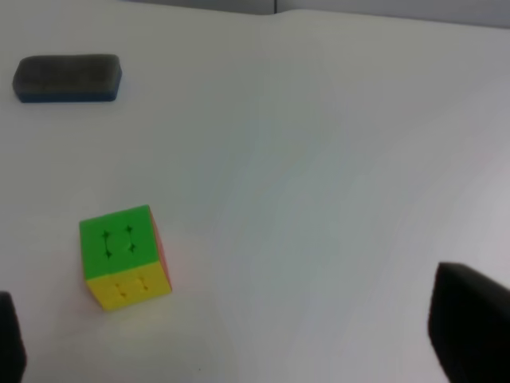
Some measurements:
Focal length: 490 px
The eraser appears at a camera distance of 54 cm.
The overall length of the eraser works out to 12 cm.
